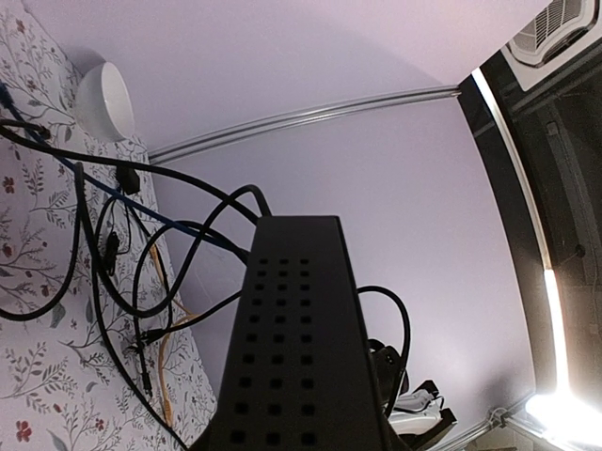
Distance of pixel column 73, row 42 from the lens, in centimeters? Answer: roughly 32.1 centimeters
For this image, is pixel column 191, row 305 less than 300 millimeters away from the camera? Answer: no
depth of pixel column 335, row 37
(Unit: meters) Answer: roughly 0.524 meters
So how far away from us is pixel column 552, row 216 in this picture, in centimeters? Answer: roughly 204.7 centimeters
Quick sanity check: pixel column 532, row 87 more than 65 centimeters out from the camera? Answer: yes
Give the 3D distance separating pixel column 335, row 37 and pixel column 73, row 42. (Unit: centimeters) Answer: roughly 44.1 centimeters
